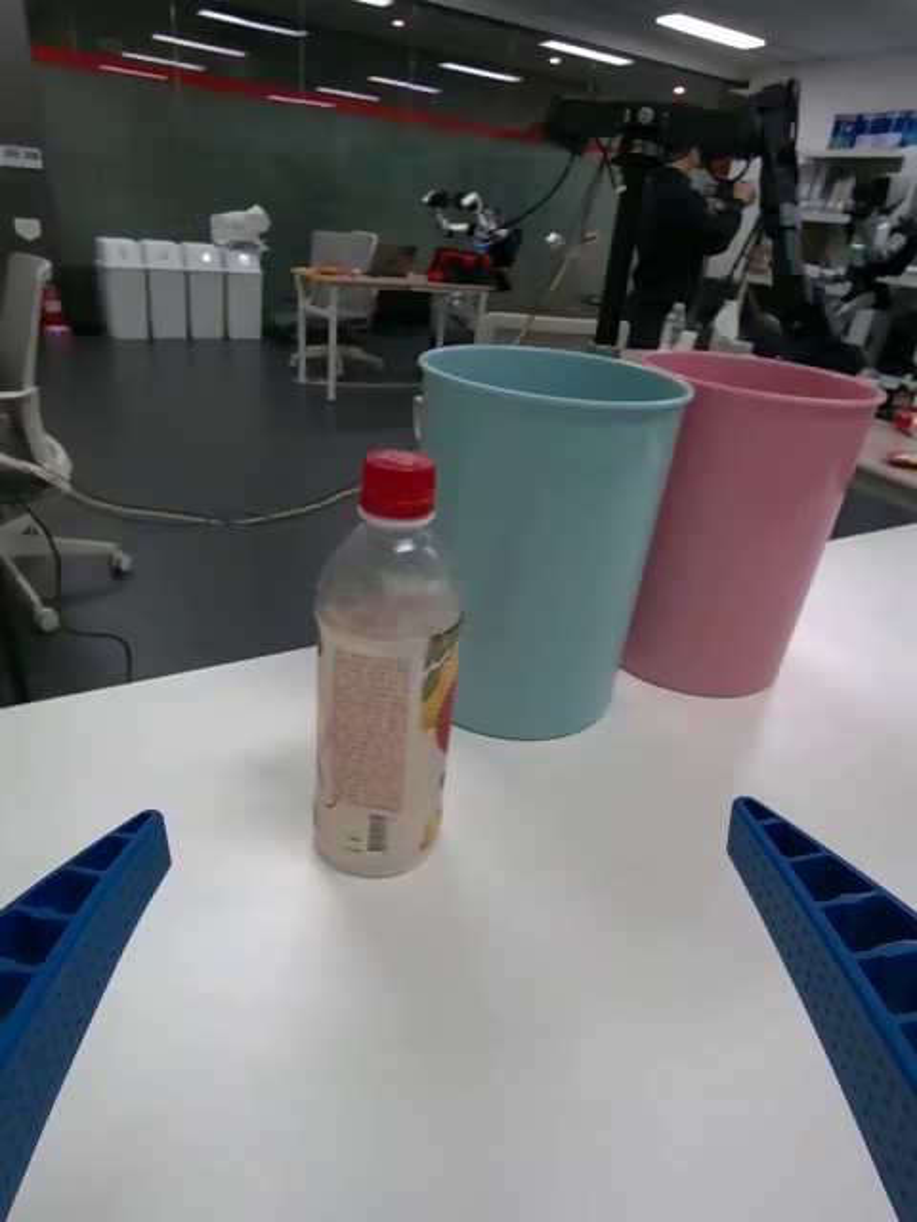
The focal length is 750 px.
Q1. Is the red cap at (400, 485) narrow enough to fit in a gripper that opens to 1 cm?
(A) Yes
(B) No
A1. B

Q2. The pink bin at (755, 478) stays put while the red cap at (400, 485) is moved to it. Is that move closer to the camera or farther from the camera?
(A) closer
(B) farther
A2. B

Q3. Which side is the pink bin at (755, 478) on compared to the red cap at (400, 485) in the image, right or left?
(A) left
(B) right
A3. B

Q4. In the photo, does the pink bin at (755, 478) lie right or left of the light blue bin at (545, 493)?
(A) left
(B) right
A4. B

